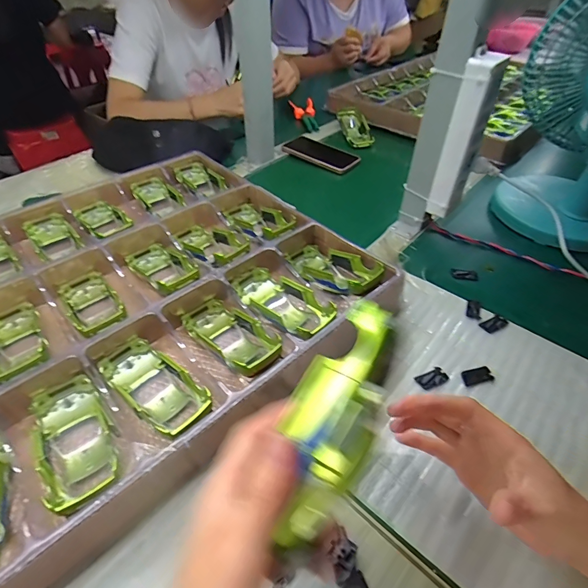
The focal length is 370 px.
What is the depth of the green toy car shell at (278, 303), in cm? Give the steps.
Edges: (242, 274), (324, 327)
Real size parallel to the image plane ~ 11.3 cm
Apparent size = sqrt((324 - 242)**2 + (327 - 274)**2) = 98 px
Depth = focal length * real size / apparent size = 370 * 11.3 / 98 = 42.7 cm
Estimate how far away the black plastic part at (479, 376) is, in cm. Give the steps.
Edges: (462, 380), (491, 372)
Real size parallel to the image plane ~ 3.1 cm
Apparent size = sqrt((491 - 462)**2 + (380 - 372)**2) = 30 px
Depth = focal length * real size / apparent size = 370 * 3.1 / 30 = 38.2 cm
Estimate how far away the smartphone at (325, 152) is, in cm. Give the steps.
Edges: (287, 142), (353, 167)
Real size parallel to the image plane ~ 14.7 cm
Apparent size = sqrt((353 - 287)**2 + (167 - 142)**2) = 71 px
Depth = focal length * real size / apparent size = 370 * 14.7 / 71 = 76.6 cm
